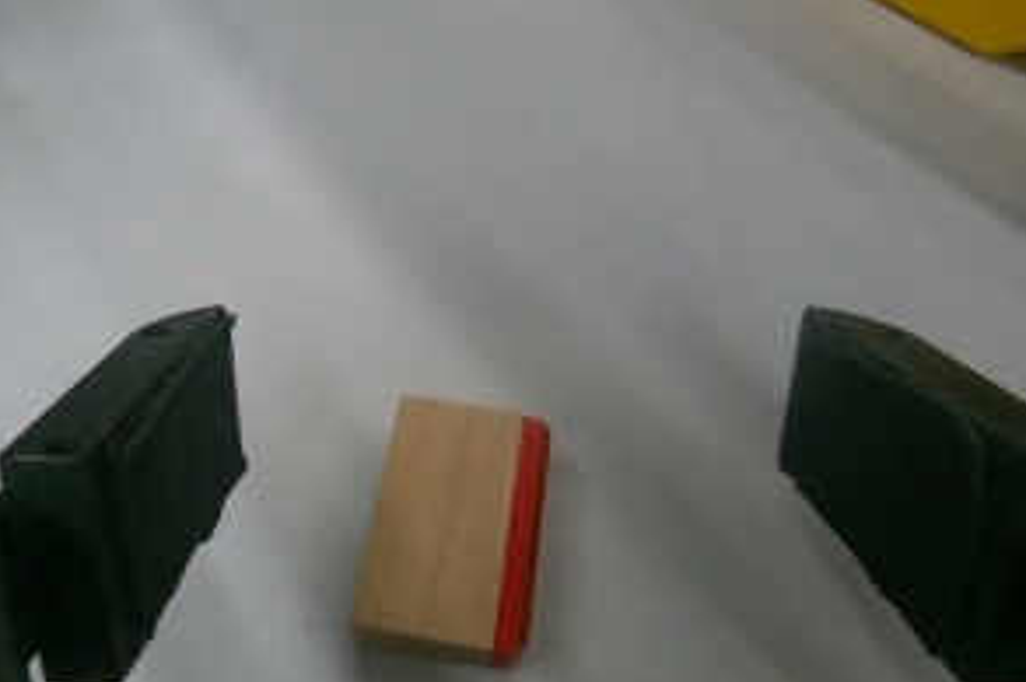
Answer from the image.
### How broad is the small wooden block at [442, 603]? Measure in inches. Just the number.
0.9

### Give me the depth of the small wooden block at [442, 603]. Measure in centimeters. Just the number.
10.3

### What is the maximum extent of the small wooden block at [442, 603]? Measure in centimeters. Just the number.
3.5

